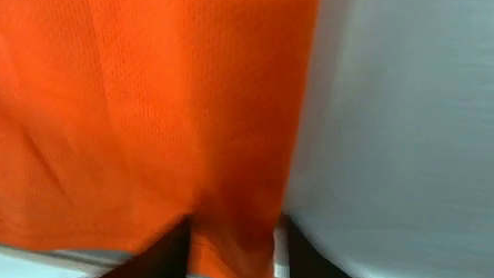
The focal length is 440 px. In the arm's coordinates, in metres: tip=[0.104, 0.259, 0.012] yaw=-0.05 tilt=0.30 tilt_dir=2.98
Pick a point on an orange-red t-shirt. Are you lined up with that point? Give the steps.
Orange-red t-shirt: pixel (98, 59)
Spot straight below the gripper: (238, 222)
Error right in the picture ≈ -0.038 m
Error up in the picture ≈ 0.056 m
Picture right, in the arm's axes = (cos(yaw), sin(yaw)) = (cos(-0.05), sin(-0.05)) = (0.999, -0.050)
Picture up, in the arm's axes = (-sin(yaw), cos(yaw)) = (0.050, 0.999)
Move = error right × picture right + error up × picture up = -0.038 × (0.999, -0.050) + 0.056 × (0.050, 0.999) = (-0.035, 0.058) m
Target = tip + move = (0.104, 0.259) + (-0.035, 0.058) = (0.069, 0.317) m
Distance to move = √((-0.035)² + 0.058²) = 0.068 m
Lined up (within 0.02 m)? 0.068 ≥ 0.02, so no
